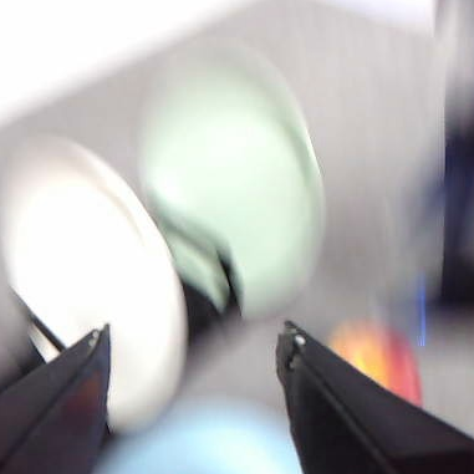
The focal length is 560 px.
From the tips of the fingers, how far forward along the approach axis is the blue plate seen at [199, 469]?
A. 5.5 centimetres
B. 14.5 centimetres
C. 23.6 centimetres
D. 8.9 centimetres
C
